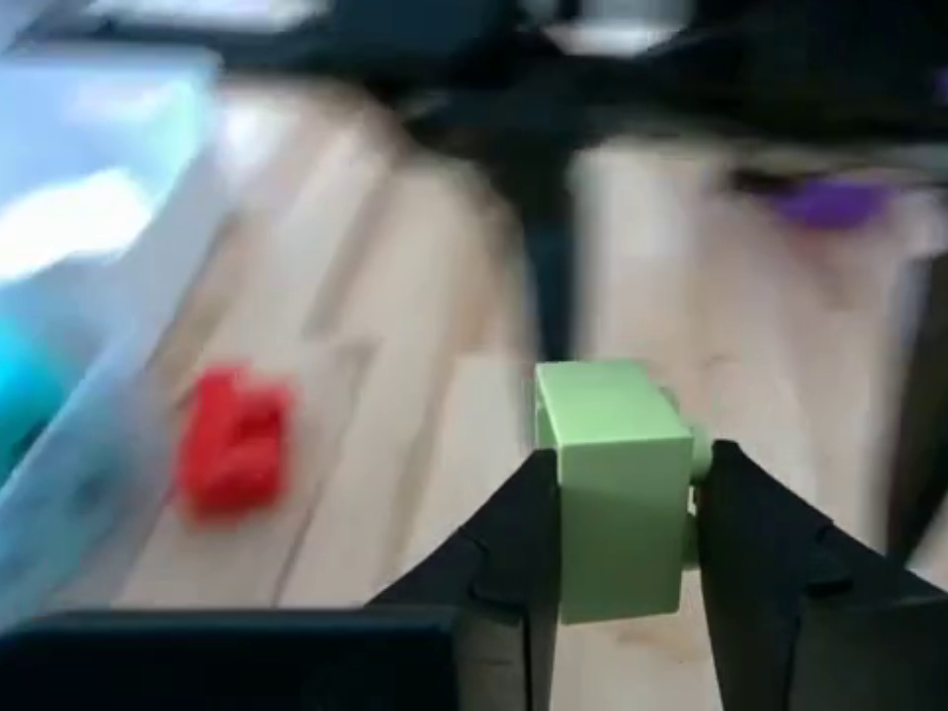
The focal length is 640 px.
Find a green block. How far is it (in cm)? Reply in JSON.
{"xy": [613, 484], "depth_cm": 8.9}
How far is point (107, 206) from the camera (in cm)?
35.7
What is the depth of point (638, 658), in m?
0.243
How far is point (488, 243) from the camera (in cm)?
41.2
